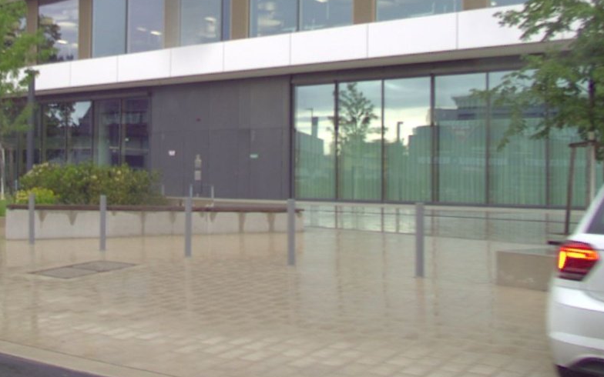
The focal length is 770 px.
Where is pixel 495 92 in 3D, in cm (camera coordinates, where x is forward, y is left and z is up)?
(1727, -390, 197)

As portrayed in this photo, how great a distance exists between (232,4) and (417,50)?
7254mm

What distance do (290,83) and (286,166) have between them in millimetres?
2885

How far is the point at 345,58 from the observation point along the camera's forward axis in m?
25.2

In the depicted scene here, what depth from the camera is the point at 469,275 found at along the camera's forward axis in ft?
34.2

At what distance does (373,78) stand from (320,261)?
618 inches

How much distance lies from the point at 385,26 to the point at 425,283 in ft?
51.4

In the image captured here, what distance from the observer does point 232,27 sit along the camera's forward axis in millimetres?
27701

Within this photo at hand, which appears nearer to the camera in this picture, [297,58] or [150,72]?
[297,58]

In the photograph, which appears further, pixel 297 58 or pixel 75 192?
pixel 297 58

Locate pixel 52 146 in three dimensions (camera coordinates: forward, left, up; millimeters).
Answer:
(53209, 17802, 2859)

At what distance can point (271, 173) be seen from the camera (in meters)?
28.4

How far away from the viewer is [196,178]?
2987 centimetres

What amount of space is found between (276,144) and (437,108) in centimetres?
573

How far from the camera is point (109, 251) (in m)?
13.0

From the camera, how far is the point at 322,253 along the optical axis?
12787 millimetres

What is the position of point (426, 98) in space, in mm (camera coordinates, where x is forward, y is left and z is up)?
(26104, -3860, 2812)

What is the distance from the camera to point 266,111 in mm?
28514

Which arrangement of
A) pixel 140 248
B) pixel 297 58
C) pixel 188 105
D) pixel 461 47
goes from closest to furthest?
1. pixel 140 248
2. pixel 461 47
3. pixel 297 58
4. pixel 188 105

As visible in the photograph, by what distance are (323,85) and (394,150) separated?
3.30 meters

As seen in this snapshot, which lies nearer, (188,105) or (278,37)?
(278,37)

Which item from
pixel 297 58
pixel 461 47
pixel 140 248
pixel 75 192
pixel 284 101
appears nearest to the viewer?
pixel 140 248

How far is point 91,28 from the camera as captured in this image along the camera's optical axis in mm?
31159
